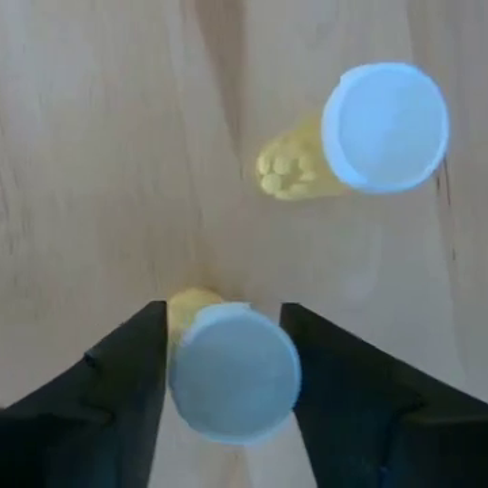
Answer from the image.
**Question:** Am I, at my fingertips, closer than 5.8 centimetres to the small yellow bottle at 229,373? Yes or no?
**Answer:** yes

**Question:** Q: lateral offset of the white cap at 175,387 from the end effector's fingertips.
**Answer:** left: 1.3 centimetres

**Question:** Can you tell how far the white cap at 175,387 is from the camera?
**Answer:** 8.4 centimetres

